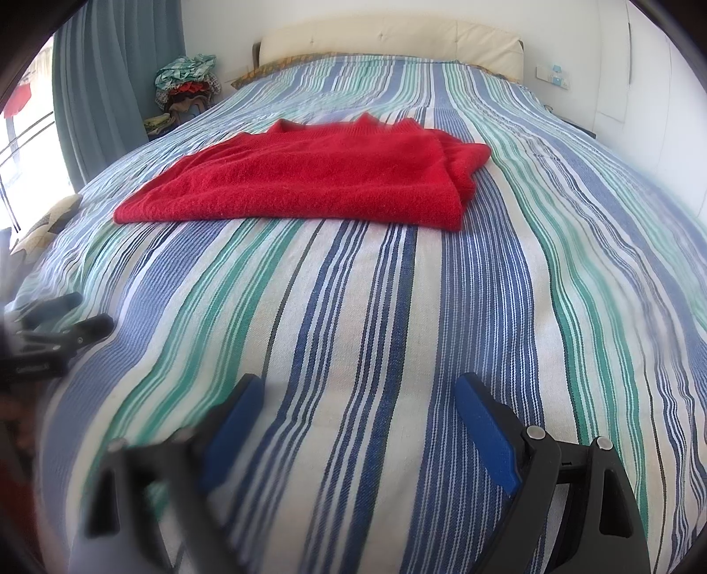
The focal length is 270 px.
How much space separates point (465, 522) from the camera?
0.06m

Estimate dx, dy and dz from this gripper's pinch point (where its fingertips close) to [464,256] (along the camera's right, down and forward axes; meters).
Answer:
(0.056, -0.062, 0.005)

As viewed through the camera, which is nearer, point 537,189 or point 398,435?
point 398,435

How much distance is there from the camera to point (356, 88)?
920 millimetres

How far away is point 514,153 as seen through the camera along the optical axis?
263 millimetres

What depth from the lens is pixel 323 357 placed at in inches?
4.04

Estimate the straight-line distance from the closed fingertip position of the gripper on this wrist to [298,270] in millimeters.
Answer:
62

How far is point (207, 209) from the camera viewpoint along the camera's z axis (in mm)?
177

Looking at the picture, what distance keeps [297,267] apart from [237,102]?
1.41m

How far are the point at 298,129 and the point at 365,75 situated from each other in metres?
1.08

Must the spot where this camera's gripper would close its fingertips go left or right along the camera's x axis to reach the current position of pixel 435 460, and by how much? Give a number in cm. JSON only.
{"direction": "right", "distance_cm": 2.5}

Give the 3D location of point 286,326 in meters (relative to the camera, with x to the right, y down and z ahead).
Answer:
(-0.029, 0.009, 0.112)

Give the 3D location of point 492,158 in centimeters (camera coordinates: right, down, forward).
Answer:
(15.1, -16.2, 24.2)

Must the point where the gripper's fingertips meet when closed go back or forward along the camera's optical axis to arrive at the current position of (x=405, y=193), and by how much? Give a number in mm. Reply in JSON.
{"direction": "forward", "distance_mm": 27}

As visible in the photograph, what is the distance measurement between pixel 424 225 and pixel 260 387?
0.406 ft

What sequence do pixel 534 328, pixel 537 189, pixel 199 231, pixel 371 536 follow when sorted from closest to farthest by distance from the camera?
1. pixel 371 536
2. pixel 534 328
3. pixel 199 231
4. pixel 537 189

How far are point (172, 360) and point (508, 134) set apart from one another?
0.48 m

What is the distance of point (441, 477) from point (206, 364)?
10.0cm

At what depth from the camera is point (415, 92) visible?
0.82 m

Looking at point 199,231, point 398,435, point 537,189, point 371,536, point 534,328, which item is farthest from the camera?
point 537,189

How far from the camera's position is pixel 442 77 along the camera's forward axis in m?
0.89

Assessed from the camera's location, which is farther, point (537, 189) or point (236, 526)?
point (537, 189)

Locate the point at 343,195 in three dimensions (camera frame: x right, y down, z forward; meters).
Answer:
(-0.008, -0.069, 0.161)

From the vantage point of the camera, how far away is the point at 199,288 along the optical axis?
129 millimetres

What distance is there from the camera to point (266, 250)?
5.67 inches

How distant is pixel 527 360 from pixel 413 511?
74 millimetres
